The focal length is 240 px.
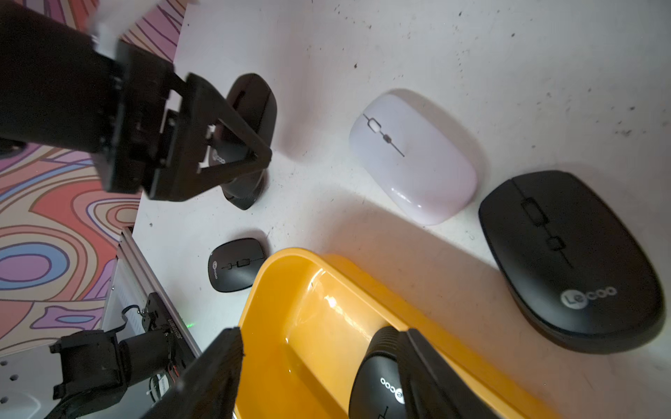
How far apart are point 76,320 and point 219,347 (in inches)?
30.23

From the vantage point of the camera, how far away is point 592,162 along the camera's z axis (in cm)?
14.5

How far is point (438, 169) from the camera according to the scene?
17.8cm

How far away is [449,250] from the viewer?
0.183 metres

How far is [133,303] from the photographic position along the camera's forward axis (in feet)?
1.586

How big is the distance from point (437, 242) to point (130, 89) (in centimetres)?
21.3

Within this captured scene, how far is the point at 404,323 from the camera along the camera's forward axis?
0.138m

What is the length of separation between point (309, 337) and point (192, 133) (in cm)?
20.8

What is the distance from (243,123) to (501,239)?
7.13 inches

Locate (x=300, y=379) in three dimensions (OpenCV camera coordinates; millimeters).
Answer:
(-26, 164, 243)

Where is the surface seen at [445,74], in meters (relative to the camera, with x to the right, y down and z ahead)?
(0.098, -0.103, 0.192)

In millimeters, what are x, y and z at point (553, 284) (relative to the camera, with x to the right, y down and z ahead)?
(126, 38, 129)

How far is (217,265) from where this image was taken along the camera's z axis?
29.2cm

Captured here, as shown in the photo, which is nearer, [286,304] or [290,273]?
[290,273]

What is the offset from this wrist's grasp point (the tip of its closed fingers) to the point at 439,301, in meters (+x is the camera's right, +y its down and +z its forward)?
(0.089, 0.017, 0.089)

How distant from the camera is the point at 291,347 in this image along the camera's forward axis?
25.6 centimetres

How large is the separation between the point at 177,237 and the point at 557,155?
0.483m

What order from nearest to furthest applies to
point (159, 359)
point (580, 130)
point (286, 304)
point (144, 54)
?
point (144, 54), point (580, 130), point (286, 304), point (159, 359)

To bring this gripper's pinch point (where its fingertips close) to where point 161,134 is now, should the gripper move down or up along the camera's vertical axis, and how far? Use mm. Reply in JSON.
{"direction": "up", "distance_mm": 90}

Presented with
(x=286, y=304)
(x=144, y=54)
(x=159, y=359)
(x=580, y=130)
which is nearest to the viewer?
(x=144, y=54)

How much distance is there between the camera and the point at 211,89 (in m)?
0.132

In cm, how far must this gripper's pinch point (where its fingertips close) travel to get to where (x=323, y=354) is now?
16.2

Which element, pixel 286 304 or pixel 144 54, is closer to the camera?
pixel 144 54

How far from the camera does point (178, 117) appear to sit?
0.423 ft

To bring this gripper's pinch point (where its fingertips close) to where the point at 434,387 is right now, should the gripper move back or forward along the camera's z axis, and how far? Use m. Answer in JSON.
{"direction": "back", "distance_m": 0.036}

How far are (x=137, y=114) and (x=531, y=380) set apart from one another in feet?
0.905
